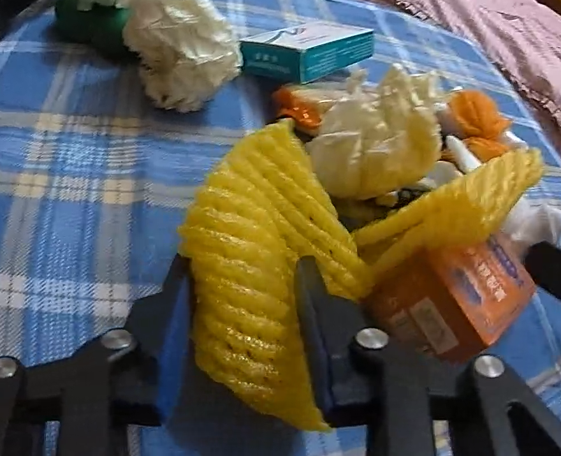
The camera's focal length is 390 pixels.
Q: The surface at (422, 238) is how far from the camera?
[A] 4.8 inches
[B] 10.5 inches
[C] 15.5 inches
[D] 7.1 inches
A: A
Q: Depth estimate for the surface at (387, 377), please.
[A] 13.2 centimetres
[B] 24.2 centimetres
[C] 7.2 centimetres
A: C
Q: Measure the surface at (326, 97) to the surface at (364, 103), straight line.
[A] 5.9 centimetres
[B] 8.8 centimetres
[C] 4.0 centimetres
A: C
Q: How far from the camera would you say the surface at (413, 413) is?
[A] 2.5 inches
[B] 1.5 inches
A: A
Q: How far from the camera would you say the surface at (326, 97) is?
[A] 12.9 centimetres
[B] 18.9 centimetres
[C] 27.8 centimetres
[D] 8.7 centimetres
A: B
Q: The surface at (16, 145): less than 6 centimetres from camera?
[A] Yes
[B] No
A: B
